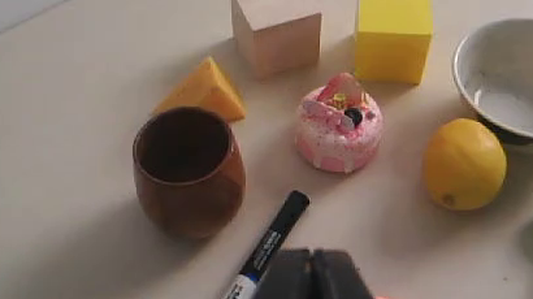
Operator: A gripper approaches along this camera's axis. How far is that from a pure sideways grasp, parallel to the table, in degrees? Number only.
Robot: 53
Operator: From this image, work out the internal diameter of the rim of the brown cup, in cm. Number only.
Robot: 6.3
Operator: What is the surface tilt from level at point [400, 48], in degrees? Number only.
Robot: 87
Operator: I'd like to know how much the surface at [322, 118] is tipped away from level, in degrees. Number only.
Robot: 42
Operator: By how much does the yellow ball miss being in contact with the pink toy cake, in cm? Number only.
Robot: 3.7
